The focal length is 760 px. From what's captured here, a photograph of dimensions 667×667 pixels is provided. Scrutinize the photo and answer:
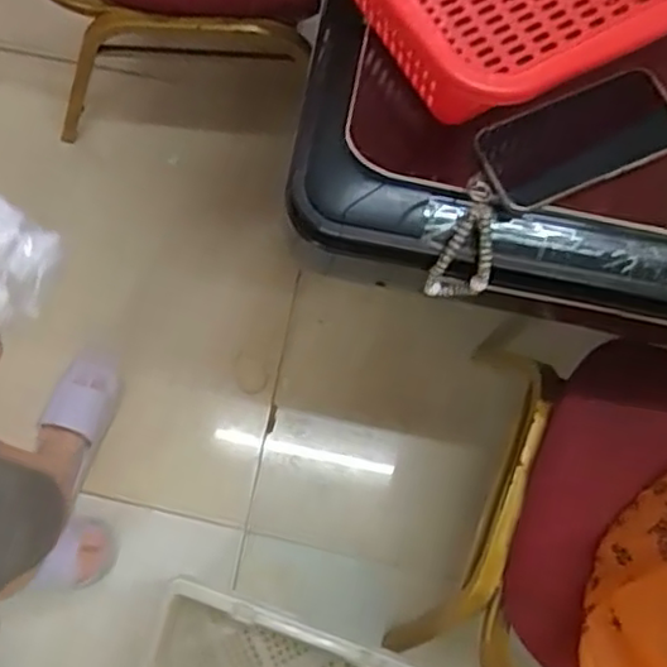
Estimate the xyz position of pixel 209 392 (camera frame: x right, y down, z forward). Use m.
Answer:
(-0.235, 0.105, 1.361)

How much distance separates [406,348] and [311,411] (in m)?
0.204

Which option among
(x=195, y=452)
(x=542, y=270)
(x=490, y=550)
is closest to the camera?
(x=542, y=270)

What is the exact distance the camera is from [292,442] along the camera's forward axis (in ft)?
4.394

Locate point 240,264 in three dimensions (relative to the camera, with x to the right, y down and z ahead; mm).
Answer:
(-189, -133, 1449)

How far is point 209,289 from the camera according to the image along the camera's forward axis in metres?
1.452

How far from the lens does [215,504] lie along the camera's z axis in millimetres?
1291

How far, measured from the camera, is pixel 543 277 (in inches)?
25.72

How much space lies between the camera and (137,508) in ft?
4.176

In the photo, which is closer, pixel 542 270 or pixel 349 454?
pixel 542 270

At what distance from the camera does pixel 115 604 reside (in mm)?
1263

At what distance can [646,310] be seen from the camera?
67.7 cm

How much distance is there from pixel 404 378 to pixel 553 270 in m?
0.699

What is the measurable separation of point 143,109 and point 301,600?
3.091 feet

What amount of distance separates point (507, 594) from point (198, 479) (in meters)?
0.574

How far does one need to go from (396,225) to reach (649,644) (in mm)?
455

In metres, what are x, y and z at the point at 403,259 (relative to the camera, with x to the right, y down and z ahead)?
(0.053, -0.063, 0.661)

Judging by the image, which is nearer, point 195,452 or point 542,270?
point 542,270

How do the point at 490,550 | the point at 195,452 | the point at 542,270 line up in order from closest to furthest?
1. the point at 542,270
2. the point at 490,550
3. the point at 195,452

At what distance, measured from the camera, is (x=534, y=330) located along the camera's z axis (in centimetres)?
124.5

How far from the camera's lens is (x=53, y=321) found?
142.6cm

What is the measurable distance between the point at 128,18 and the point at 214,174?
42.7 cm
